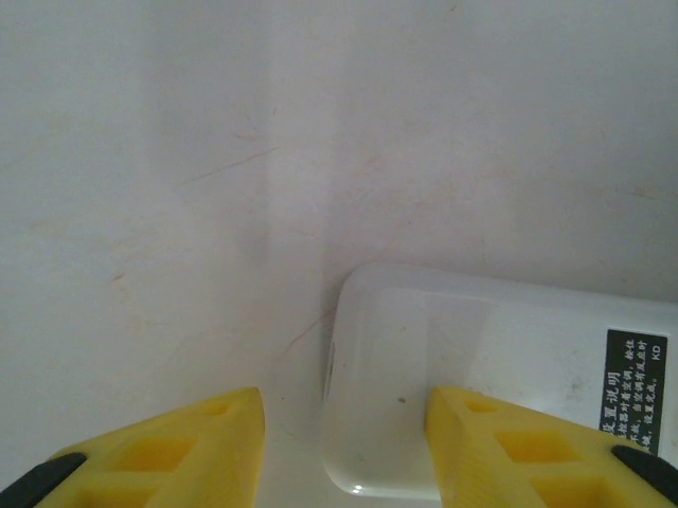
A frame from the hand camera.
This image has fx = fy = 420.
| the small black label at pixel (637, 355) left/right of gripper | right |
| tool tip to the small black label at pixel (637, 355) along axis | 1.2 cm |
